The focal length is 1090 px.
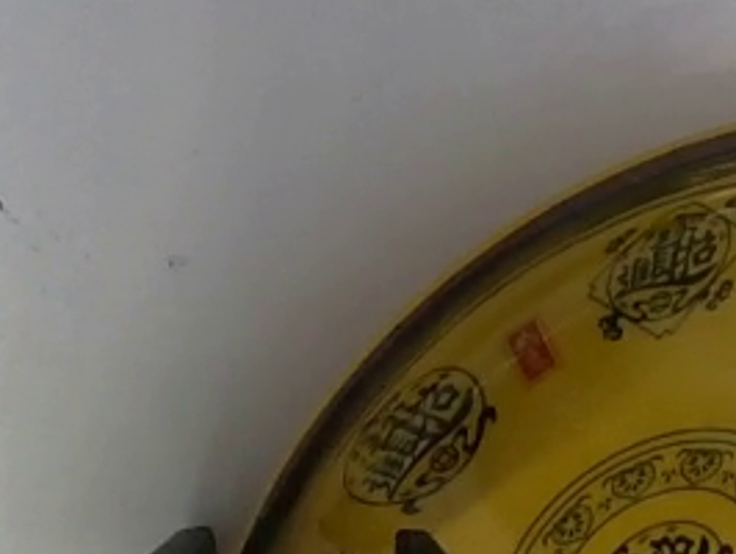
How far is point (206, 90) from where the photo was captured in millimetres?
118

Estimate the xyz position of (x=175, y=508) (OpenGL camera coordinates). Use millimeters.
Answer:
(-24, -29, -134)

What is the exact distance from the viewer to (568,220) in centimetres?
13.2

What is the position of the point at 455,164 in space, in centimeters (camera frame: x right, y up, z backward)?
(1.0, 1.3, -12.9)

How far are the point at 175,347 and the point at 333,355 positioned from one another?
19mm

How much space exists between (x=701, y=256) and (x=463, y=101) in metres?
0.04

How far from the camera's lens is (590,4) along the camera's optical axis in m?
0.13

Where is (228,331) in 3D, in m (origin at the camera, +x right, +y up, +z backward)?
(-0.016, -0.006, -0.128)

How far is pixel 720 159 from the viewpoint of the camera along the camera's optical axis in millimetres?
134

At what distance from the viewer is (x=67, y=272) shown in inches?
4.72

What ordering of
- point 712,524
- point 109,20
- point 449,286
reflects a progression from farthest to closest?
point 712,524, point 449,286, point 109,20

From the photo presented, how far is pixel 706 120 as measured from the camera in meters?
0.14

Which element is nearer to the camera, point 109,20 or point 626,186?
point 109,20

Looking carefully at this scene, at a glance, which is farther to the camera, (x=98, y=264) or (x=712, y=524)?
(x=712, y=524)

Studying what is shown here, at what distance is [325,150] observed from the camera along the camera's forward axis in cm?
12.4

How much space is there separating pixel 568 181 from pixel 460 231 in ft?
0.05

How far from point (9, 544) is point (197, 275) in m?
0.04

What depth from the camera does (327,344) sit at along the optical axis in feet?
0.43

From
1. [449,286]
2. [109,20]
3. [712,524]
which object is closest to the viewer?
[109,20]

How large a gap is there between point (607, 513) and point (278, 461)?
4.8 centimetres

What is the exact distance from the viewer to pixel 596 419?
14.4cm
